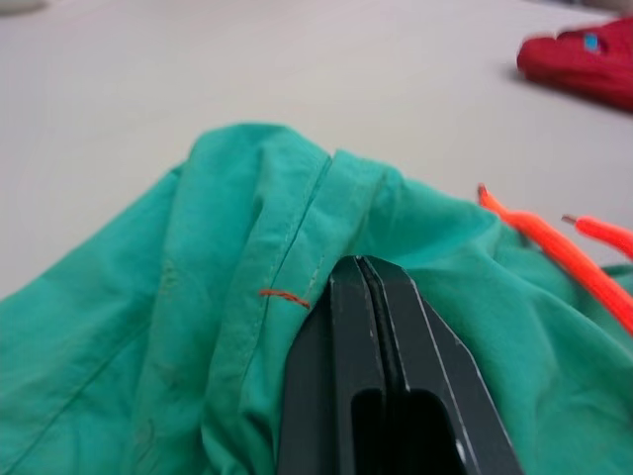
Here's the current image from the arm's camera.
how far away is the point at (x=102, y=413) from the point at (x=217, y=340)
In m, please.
0.031 m
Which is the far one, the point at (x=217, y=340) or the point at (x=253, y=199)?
The point at (x=253, y=199)
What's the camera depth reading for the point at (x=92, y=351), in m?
0.088 m
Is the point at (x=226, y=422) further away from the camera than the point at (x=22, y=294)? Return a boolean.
False
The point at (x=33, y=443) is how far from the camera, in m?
0.074 m
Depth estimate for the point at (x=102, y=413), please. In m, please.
0.082 m
